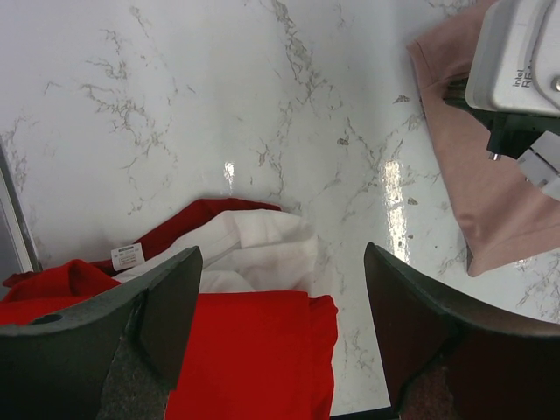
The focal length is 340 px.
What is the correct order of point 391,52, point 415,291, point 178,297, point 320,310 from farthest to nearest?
point 391,52
point 320,310
point 178,297
point 415,291

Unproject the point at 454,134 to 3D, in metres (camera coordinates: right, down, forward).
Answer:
(0.151, -0.068, 0.303)

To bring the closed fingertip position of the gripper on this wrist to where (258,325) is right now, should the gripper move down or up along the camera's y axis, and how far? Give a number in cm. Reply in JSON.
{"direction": "down", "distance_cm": 6.0}

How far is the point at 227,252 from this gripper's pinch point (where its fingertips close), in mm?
150

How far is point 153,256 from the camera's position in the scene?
0.985ft

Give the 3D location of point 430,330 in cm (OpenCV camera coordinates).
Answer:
(3.5, 2.9, 8.2)

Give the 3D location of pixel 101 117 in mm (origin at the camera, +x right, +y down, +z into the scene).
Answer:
(-156, -80, 290)

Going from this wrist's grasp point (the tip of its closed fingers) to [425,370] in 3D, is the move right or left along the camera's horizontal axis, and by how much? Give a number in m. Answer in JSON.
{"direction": "right", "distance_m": 0.037}

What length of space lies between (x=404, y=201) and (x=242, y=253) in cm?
15.4

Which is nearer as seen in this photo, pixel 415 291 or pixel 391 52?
pixel 415 291

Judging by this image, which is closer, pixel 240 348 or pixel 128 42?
pixel 240 348

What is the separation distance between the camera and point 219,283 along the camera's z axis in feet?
0.856

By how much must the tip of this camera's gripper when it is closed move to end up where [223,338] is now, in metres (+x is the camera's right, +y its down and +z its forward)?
(-0.040, 0.068, 0.085)

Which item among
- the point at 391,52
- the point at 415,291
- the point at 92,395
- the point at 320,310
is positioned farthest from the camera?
the point at 391,52

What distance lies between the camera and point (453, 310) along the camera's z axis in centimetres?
8.0

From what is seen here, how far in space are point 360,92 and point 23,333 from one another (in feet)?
0.958

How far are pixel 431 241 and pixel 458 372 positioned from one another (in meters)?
0.276

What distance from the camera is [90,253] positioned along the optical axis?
31.3 centimetres

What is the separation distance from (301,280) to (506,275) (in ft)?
0.685

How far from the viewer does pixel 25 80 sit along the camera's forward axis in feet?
0.924

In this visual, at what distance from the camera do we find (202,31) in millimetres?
280

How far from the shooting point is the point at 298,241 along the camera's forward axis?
28.4 centimetres

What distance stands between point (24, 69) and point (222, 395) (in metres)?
0.301

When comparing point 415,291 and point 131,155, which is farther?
point 131,155

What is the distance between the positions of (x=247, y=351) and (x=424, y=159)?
22.1cm

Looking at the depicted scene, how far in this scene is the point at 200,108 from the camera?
29.2cm

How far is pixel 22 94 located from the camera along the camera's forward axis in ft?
0.930
